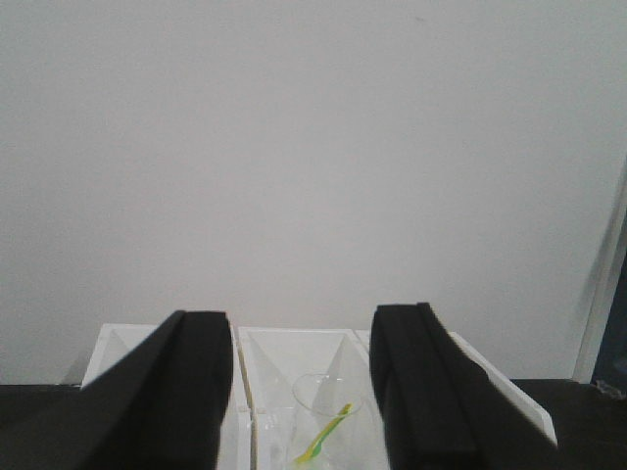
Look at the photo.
Need to know the nearer one: point column 465, row 448 or point column 493, row 77.
=> point column 465, row 448
Report the depth value at point column 423, row 416. Measure in inches.
=> 3.2
Could you work out the distance between point column 74, row 25 and point column 424, row 352 (inches)?
=> 23.4
Tell me if point column 377, row 17 is farther away than point column 424, row 352. Return a boolean.
=> true
